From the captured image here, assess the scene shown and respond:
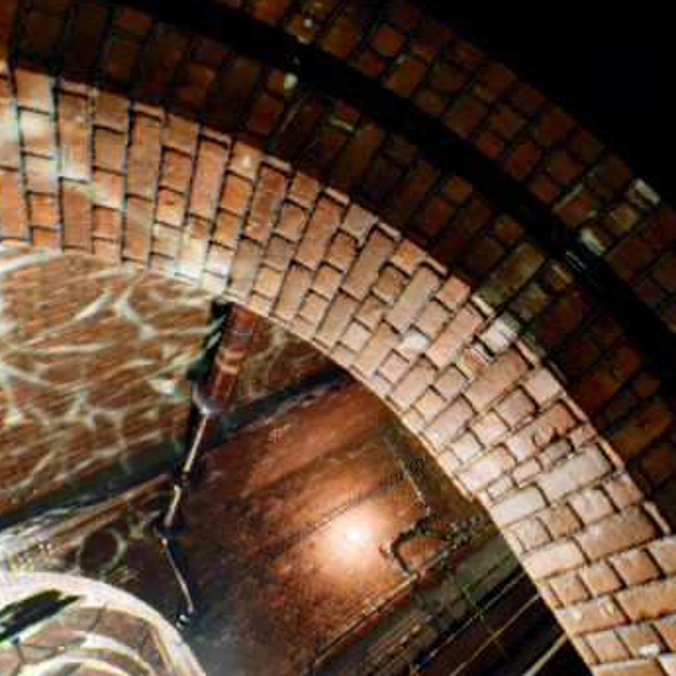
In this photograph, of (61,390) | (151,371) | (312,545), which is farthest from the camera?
(312,545)

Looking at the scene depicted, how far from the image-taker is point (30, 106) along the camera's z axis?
1.62 meters

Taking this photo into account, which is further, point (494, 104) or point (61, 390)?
point (61, 390)

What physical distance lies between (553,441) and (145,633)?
48.1 ft

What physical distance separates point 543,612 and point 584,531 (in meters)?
9.87

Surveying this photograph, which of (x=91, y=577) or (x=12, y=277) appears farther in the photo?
(x=91, y=577)

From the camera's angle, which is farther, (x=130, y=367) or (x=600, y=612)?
(x=130, y=367)

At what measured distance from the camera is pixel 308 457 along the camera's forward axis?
1184cm

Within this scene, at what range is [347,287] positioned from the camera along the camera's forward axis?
190cm

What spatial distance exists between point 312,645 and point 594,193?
10322mm

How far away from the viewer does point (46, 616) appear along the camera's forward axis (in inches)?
391

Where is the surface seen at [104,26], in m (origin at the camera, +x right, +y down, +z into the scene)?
(-0.57, -0.78, 1.64)

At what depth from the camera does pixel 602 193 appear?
171 centimetres

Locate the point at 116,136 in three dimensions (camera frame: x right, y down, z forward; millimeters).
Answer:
(-547, -520, 1685)

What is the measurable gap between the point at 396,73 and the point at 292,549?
1040 cm

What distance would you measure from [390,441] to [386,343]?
428 inches

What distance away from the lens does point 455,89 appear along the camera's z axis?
1.74 metres

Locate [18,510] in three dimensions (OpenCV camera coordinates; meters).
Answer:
(-2.58, 1.41, 5.83)

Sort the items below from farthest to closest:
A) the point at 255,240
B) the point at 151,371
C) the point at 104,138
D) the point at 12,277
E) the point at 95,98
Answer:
the point at 151,371, the point at 12,277, the point at 255,240, the point at 104,138, the point at 95,98

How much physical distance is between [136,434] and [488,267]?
16.5ft

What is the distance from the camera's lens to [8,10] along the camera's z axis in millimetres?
1573

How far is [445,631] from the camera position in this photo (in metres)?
11.0

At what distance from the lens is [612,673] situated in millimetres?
1817
